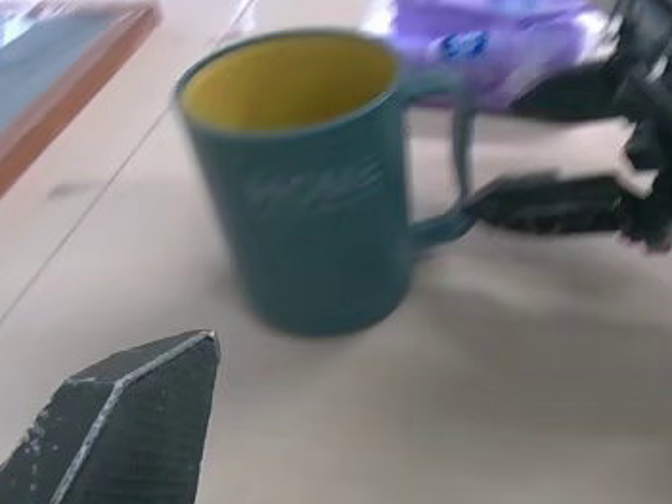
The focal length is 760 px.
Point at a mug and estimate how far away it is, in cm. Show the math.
Position in the image: (343, 230)
Edges: (299, 32), (398, 304)
Size in the image = √((398 - 299)² + (304 - 32)²) = 289 px
True size ≈ 11.8 cm
Distance = focal length · true size / size in the image = 760 · 11.8 / 289 = 31.0 cm
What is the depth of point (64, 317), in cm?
35.2
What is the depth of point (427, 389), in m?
0.30
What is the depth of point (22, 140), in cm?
46.1
